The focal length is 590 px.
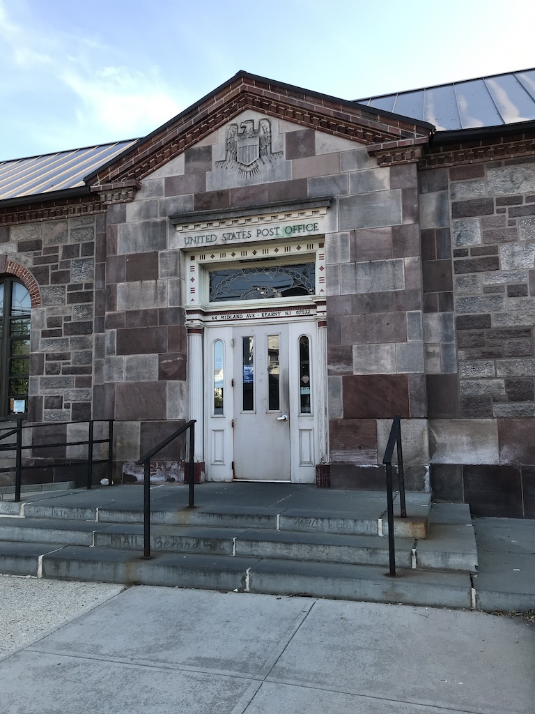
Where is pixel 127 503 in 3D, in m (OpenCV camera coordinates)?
(-1.63, 1.69, 6.81)

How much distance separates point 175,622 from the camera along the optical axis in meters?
4.27

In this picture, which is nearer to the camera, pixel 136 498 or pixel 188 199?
pixel 136 498

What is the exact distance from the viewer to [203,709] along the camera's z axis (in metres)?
3.08

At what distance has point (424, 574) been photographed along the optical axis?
15.7ft

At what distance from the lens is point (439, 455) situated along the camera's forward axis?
7.41 metres

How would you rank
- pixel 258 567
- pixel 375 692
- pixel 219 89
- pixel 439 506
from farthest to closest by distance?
pixel 219 89 > pixel 439 506 > pixel 258 567 > pixel 375 692

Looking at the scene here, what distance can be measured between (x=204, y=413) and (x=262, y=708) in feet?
18.7

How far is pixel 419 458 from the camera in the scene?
23.6ft

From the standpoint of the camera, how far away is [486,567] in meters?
4.95

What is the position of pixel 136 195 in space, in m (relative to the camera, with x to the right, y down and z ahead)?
(-1.99, -2.44, 8.88)

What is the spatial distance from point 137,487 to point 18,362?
3.43m

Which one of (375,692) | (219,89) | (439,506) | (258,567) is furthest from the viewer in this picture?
(219,89)

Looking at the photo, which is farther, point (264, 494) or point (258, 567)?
point (264, 494)

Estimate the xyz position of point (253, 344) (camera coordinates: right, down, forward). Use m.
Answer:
(-0.21, -0.19, 8.52)

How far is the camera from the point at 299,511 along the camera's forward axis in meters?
6.05

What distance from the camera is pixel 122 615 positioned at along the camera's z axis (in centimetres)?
444

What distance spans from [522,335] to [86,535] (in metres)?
5.58

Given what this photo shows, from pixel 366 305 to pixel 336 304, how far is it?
396 mm

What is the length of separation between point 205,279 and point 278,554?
187 inches

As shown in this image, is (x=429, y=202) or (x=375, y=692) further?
(x=429, y=202)

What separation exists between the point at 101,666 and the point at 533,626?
9.42 ft

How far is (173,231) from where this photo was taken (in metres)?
8.61
